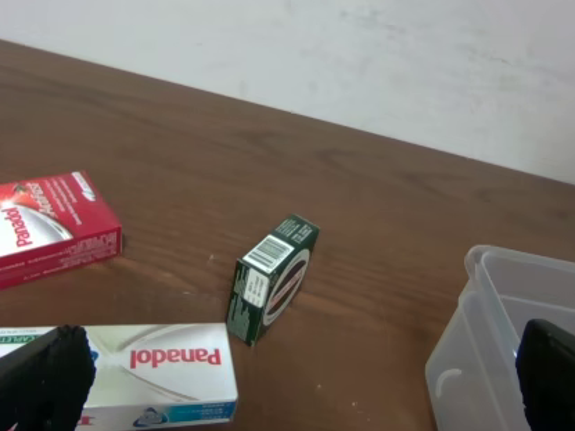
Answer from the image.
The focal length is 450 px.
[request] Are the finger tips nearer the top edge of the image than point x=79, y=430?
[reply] Yes.
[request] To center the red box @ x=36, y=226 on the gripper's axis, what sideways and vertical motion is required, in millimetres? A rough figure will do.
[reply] 166 millimetres left, then 78 millimetres down.
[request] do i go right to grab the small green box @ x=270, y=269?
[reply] No.
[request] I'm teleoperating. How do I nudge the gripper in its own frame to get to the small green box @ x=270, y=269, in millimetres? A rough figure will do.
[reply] 13 millimetres left, then 85 millimetres down, then 142 millimetres forward.
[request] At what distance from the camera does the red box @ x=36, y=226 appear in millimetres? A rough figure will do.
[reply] Around 289 millimetres.
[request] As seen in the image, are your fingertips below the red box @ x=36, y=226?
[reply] Yes.
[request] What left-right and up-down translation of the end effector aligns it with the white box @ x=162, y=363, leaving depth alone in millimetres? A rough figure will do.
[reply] 68 millimetres left, then 114 millimetres down.
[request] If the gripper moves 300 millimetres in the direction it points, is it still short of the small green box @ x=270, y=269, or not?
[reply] No.
